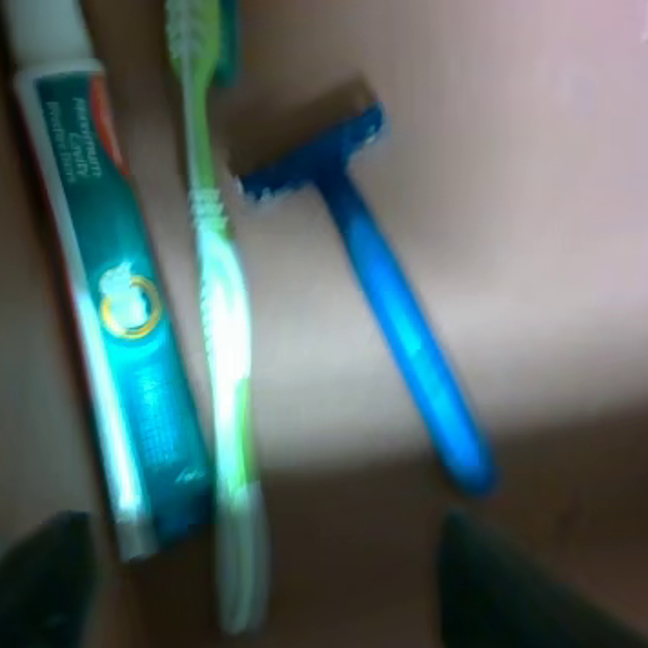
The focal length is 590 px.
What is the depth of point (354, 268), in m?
0.164
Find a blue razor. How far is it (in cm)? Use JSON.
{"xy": [312, 164], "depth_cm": 15.7}
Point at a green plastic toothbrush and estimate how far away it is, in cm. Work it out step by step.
Position in the image: (235, 428)
Endpoints: (203, 316), (248, 312)
Apparent size = sqrt((248 - 203)^2 + (316 - 312)^2) = 45 px
True size: about 1.2 cm
Depth = focal length * true size / apparent size = 590 * 1.2 / 45 = 15.7 cm
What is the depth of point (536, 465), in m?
0.182
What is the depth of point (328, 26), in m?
0.152
